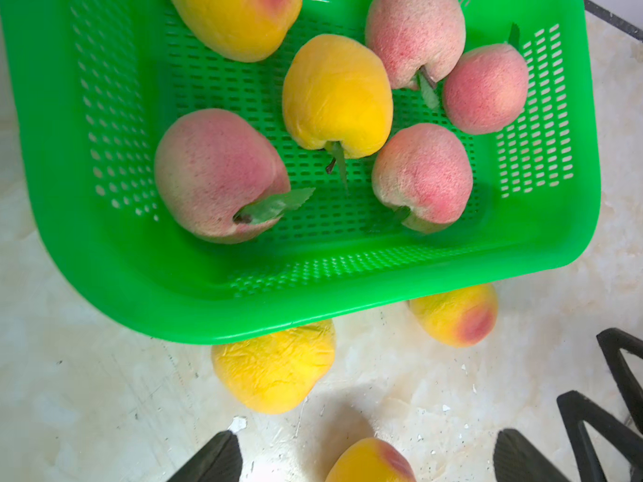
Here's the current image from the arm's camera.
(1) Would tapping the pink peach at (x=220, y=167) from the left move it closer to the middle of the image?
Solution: Yes.
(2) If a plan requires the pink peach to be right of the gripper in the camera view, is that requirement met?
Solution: No.
